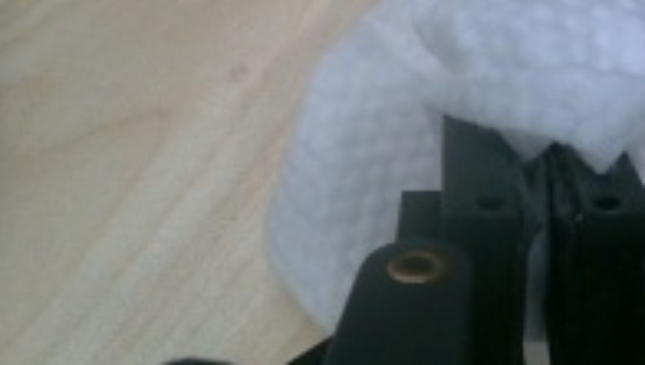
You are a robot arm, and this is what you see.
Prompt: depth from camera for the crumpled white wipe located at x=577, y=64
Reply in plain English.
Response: The distance between the lens and the crumpled white wipe located at x=577, y=64 is 7.8 centimetres.

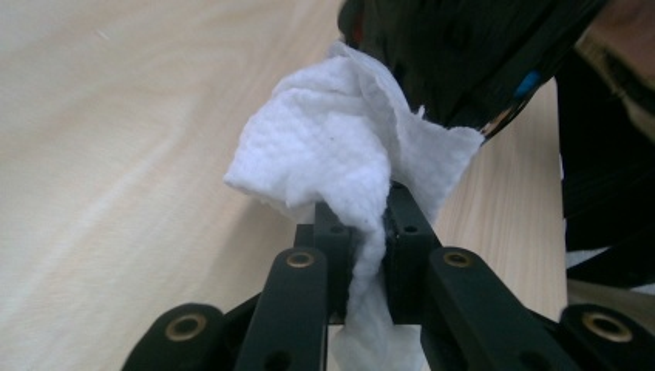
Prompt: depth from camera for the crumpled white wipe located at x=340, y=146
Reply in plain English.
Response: The distance between the lens and the crumpled white wipe located at x=340, y=146 is 9.1 centimetres.

